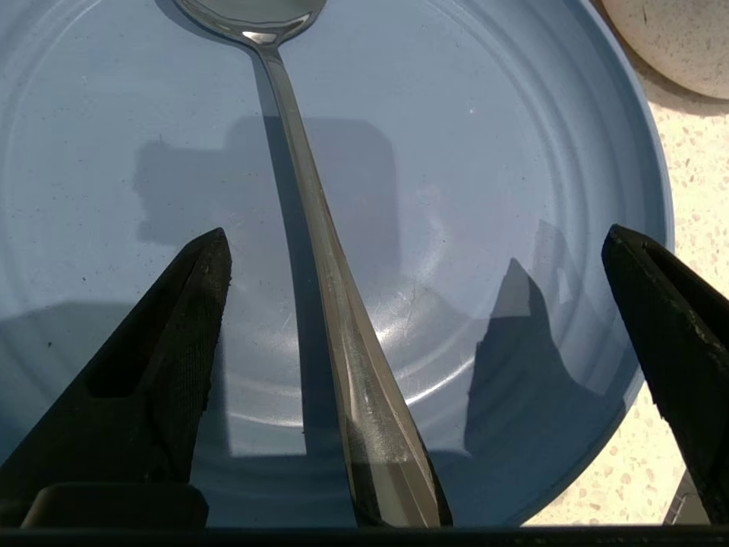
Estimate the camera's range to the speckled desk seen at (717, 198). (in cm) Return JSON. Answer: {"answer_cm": 18.5}
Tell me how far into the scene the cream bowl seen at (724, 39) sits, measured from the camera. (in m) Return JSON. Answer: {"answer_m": 0.162}
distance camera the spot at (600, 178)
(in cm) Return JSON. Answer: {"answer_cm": 15.2}
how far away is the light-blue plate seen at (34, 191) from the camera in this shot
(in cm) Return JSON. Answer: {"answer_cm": 12.2}
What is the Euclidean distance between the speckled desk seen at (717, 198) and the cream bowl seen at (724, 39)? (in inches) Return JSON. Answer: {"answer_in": 2.2}
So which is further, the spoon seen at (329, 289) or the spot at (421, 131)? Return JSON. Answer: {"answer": "spot at (421, 131)"}
